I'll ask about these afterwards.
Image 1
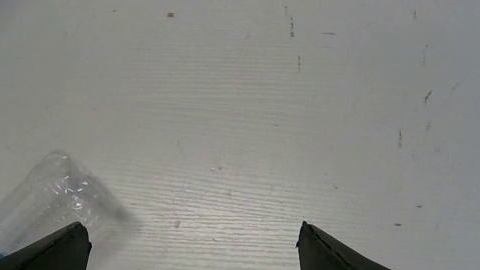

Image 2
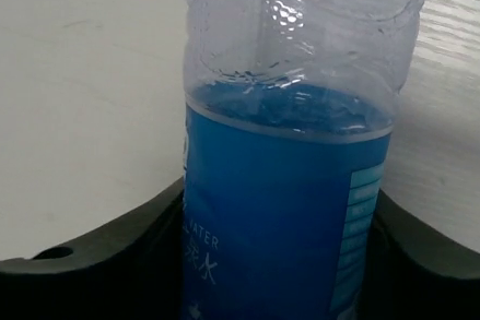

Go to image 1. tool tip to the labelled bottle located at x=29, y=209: 22.4cm
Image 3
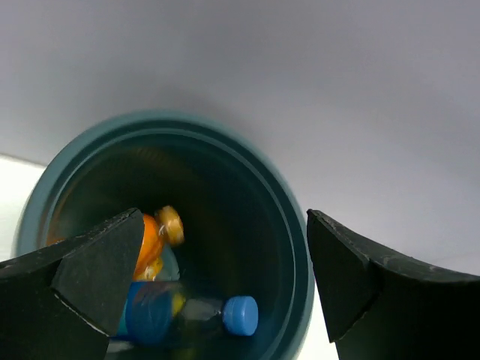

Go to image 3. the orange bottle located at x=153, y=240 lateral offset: left: 8.4cm
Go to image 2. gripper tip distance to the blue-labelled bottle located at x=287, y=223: 5.9cm
